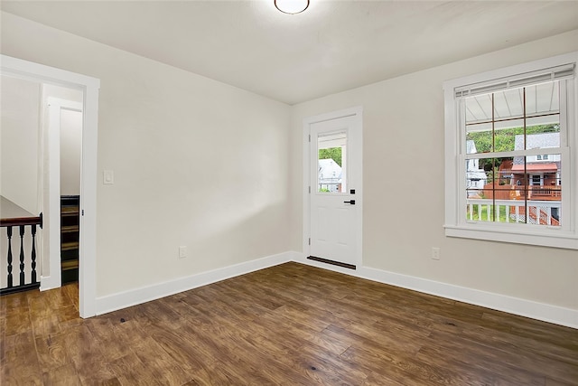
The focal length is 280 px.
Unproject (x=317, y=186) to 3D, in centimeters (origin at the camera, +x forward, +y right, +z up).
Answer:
(423, 44, 10)

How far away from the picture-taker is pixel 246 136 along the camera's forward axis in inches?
150

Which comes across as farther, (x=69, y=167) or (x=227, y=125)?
(x=69, y=167)

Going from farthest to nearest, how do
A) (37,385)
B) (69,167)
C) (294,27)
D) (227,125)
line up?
1. (69,167)
2. (227,125)
3. (294,27)
4. (37,385)

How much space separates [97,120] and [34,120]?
1.62m

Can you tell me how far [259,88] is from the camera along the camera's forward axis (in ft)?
12.1

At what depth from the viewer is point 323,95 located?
13.0ft

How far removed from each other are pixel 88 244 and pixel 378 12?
3.08 meters

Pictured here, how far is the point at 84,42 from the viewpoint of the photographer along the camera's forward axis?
8.02 feet

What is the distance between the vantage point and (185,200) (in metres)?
3.16

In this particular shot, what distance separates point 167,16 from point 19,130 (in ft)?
8.79

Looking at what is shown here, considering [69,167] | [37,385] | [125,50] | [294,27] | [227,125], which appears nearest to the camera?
[37,385]

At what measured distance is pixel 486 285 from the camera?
2.71 m

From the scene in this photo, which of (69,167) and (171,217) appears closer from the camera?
(171,217)

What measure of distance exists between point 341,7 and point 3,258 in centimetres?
471

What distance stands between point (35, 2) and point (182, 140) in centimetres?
152

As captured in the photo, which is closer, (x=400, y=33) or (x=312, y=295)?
(x=400, y=33)

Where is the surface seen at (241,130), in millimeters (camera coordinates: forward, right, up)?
(3740, -644, 846)

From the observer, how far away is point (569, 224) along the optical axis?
7.84ft

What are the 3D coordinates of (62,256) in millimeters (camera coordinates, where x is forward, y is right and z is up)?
(3627, -2978, -832)

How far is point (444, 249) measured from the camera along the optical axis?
9.72ft

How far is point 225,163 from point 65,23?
1.93m

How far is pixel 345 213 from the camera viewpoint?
153 inches
